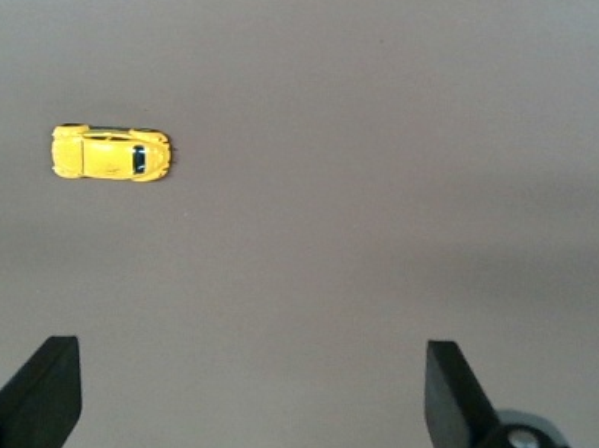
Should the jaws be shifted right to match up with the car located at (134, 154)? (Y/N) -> N
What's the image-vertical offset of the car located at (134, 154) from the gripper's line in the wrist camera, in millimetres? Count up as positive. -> 5
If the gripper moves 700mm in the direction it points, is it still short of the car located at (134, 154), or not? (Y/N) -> N
